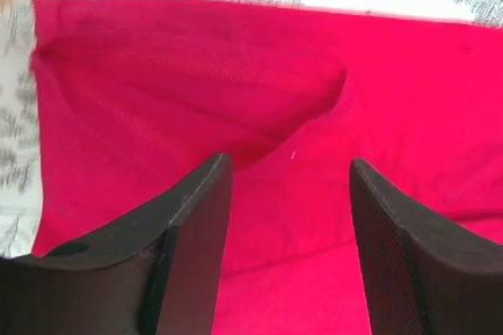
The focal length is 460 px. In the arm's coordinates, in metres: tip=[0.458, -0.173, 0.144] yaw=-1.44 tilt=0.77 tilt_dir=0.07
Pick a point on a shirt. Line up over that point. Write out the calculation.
Shirt: pixel (474, 121)
Where the gripper would land: (278, 121)
Error right in the picture ≈ 0.117 m
Error up in the picture ≈ -0.001 m
Picture right, in the arm's axes = (cos(yaw), sin(yaw)) = (cos(-1.44), sin(-1.44)) = (0.130, -0.991)
Picture up, in the arm's axes = (-sin(yaw), cos(yaw)) = (0.991, 0.130)
Move = error right × picture right + error up × picture up = 0.117 × (0.130, -0.991) + (-0.001) × (0.991, 0.130) = (0.014, -0.116) m
Target = tip + move = (0.458, -0.173) + (0.014, -0.116) = (0.472, -0.289) m
Distance to move = √(0.014² + (-0.116)²) = 0.117 m
Lined up before moving (within 0.02 m)? 0.117 ≥ 0.02, so no
